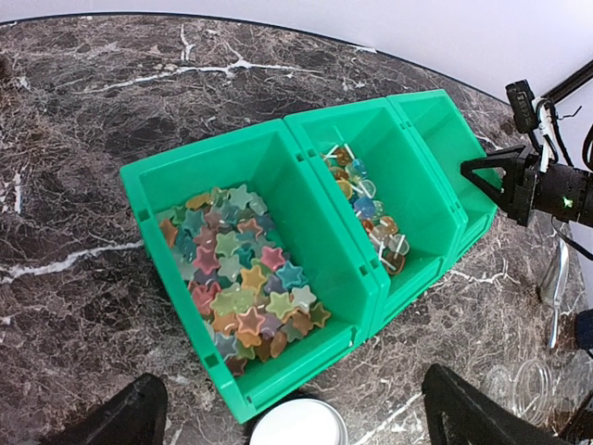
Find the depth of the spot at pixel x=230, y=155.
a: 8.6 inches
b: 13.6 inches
a: 8.6 inches
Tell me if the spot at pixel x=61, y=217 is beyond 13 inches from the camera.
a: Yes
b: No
b: No
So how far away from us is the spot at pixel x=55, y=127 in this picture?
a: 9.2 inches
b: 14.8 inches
a: 9.2 inches
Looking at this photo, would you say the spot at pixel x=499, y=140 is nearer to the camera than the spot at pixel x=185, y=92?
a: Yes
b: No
b: No
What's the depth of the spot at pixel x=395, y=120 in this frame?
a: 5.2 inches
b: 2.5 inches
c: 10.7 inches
c: 10.7 inches
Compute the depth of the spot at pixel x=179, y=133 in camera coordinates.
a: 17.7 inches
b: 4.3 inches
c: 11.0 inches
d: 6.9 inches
c: 11.0 inches
